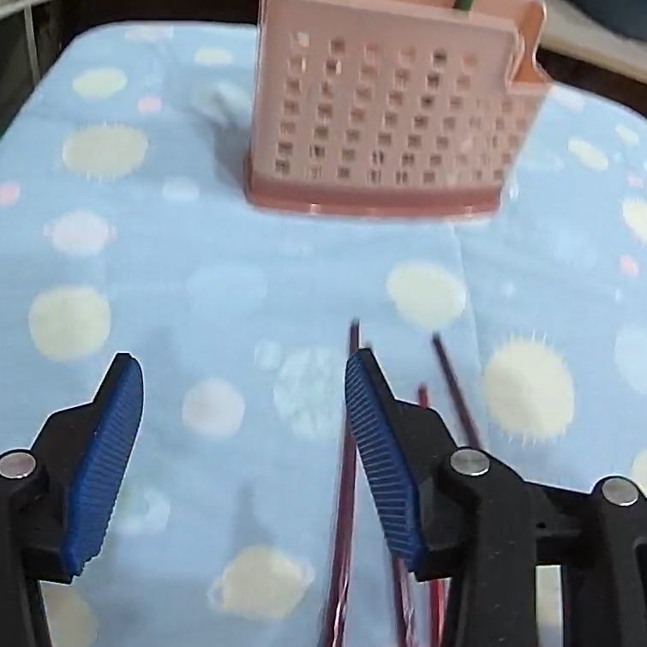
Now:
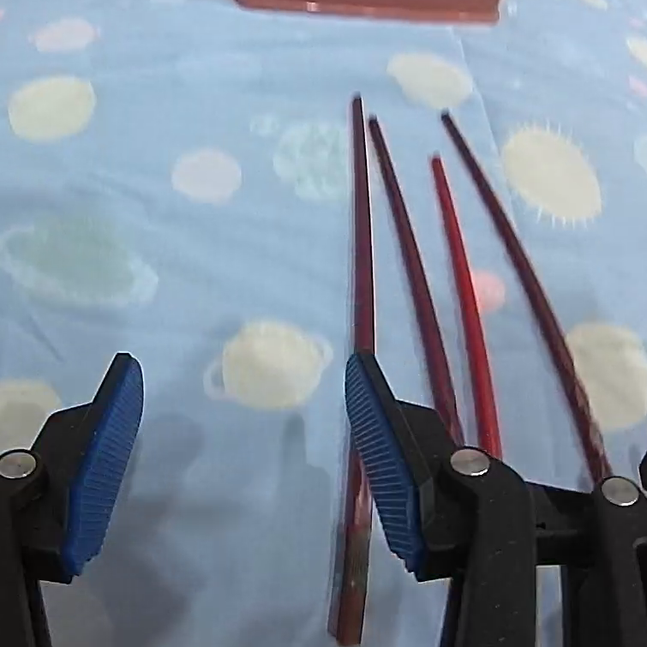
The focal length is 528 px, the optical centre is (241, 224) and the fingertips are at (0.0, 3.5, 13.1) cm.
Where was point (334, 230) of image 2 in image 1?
[324, 466]
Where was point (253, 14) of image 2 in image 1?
[262, 217]
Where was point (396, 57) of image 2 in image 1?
[395, 270]
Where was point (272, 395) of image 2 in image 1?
[261, 609]
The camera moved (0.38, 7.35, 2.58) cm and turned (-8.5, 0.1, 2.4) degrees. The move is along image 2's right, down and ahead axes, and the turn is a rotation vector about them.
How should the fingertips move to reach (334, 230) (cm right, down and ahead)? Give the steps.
Same point in image 1: (324, 466)
Lens distortion: too large to triangulate
Depth ~ 21.3 cm
Right of the camera = (x - centre x) * depth / focal length = (334 - 241) * 21.3 / 528 = 3.8 cm
Down from the camera = (y - centre y) * depth / focal length = (230 - 224) * 21.3 / 528 = 0.2 cm
Offset = (right, down, depth) - fingertips = (3.8, 0.2, 21.3) - (0.0, 3.5, 13.1) = (3.8, -3.3, 8.2) cm
Would closing now pinch that exact spot? no
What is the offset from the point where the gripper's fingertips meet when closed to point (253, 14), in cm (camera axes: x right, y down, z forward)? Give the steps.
Same point in image 1: (262, 217)
Lens distortion: too large to triangulate
Depth ~ 30.0 cm
Right of the camera ~ 0.7 cm
Down from the camera ~ -12.6 cm
Offset = (right, down, depth) - fingertips = (0.7, -12.6, 30.0) - (0.0, 3.5, 13.1) = (0.7, -16.1, 16.9) cm
Would closing now pinch that exact spot? no
